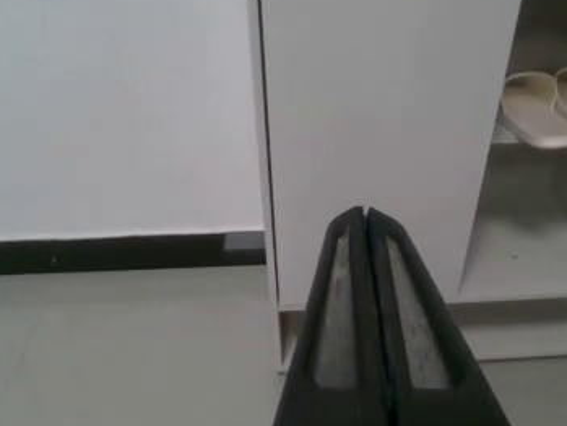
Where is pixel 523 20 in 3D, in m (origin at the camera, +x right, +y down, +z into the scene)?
(0.338, -0.271, 0.745)

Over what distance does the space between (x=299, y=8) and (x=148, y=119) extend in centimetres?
40.7

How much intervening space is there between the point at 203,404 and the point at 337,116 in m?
0.447

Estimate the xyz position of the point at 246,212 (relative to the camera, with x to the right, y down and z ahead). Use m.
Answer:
(-0.062, 0.000, 0.911)

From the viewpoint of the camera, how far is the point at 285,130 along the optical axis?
0.534 meters

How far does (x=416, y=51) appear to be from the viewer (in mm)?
498

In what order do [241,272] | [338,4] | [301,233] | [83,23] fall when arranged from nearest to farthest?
[338,4] < [301,233] < [83,23] < [241,272]

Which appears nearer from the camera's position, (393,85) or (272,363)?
(393,85)

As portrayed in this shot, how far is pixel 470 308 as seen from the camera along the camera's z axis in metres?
0.825

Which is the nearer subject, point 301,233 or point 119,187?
point 301,233

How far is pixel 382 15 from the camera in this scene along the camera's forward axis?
47.9 cm

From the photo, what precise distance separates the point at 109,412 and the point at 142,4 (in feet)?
1.801

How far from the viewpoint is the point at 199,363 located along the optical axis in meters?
0.793

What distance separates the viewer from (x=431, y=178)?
57.6 cm

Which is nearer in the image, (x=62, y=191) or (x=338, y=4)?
(x=338, y=4)

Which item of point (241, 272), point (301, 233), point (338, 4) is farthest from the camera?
point (241, 272)

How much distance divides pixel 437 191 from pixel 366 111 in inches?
5.15

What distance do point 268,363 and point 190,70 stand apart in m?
0.436

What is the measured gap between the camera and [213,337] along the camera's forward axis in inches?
32.71

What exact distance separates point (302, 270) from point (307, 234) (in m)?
0.052

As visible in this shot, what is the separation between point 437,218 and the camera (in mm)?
607

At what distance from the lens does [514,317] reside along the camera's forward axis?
81.4cm

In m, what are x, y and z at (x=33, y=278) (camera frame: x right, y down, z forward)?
(-0.428, 0.114, 0.941)
